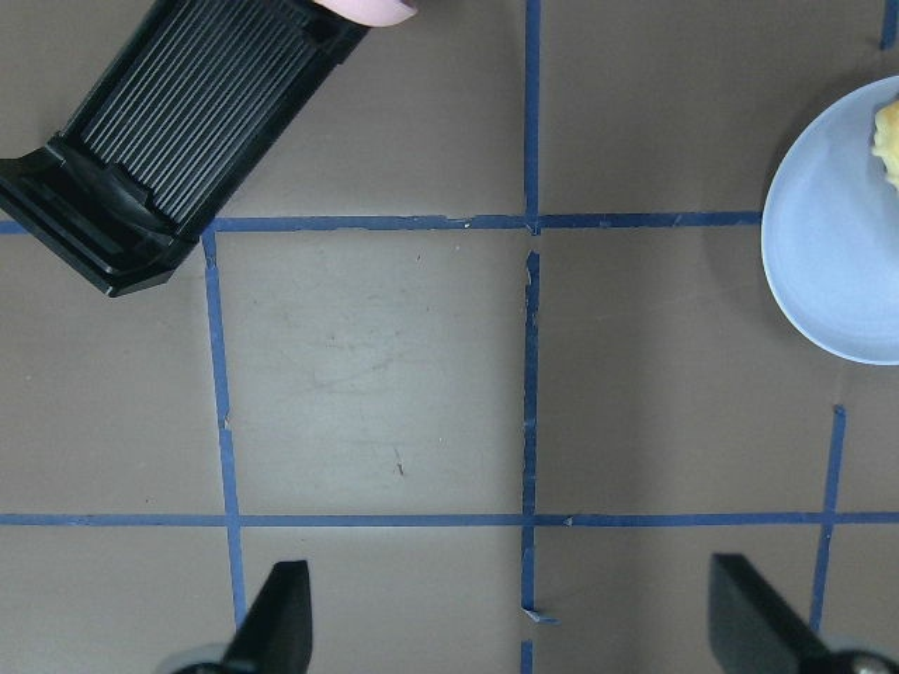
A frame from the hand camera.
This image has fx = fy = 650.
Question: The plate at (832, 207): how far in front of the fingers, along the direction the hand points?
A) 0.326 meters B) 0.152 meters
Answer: A) 0.326 meters

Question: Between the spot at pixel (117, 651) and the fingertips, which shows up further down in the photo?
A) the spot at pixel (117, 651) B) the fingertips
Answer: A) the spot at pixel (117, 651)

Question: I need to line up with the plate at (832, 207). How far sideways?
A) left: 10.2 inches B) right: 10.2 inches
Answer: B) right: 10.2 inches

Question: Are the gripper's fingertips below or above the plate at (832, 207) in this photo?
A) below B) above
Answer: A) below

